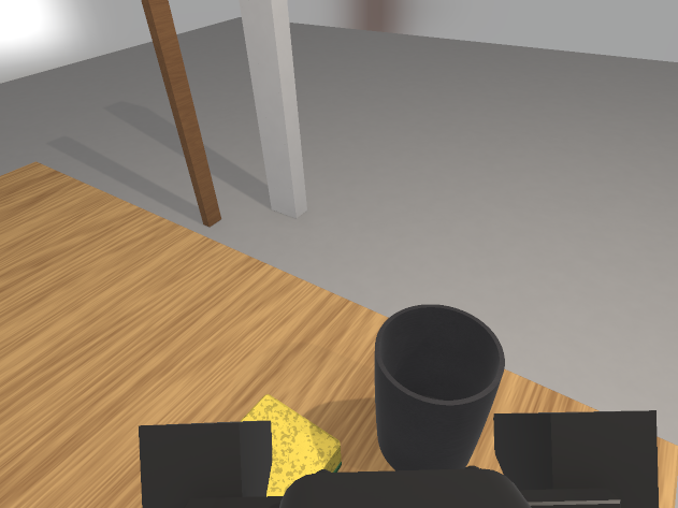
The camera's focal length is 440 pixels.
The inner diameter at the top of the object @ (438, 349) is 6.7 cm.
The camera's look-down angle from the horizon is 38°.
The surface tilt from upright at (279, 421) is 90°.
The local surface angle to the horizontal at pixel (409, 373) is 87°.
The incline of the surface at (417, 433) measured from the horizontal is 89°.
